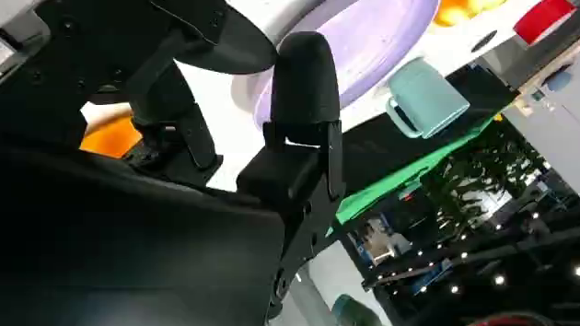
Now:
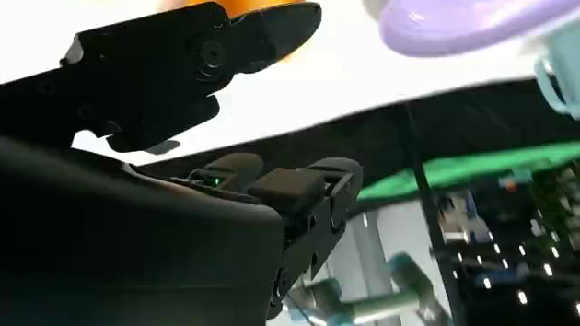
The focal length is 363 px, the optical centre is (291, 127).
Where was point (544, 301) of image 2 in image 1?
[472, 285]
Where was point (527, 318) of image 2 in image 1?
[465, 307]
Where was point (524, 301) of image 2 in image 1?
[457, 293]
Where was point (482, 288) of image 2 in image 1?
[420, 294]
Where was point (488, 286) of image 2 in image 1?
[424, 290]
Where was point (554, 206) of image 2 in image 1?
[449, 199]
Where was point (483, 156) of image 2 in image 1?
[378, 182]
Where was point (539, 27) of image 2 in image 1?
[376, 82]
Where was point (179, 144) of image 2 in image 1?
hidden
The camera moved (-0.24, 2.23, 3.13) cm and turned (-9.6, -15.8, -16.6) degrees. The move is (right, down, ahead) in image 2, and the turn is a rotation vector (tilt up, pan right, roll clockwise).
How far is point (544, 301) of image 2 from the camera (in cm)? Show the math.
Match in image 1: (472, 285)
Lens distortion: small
With the camera's turn undone = (472, 285) rotated by (9.6, 15.8, 16.6) degrees = (544, 301)
Parallax in x = 544 - 544 = 0 px, too small to triangulate
Depth: about 347.3 cm
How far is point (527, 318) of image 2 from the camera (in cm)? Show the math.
Match in image 1: (465, 307)
Lens distortion: small
With the camera's turn undone = (465, 307) rotated by (9.6, 15.8, 16.6) degrees = (527, 318)
Parallax in x = 527 - 527 = 0 px, too small to triangulate
Depth: about 354.7 cm
